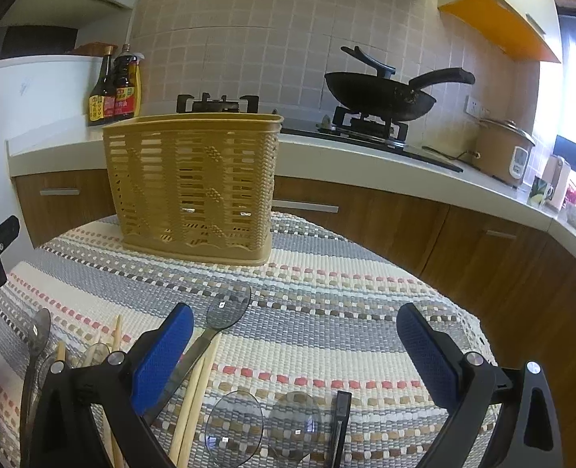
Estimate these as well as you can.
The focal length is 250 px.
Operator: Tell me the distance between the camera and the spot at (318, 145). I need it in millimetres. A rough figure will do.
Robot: 321mm from the camera.
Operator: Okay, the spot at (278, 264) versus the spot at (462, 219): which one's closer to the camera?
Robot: the spot at (278, 264)
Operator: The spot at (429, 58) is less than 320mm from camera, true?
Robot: no
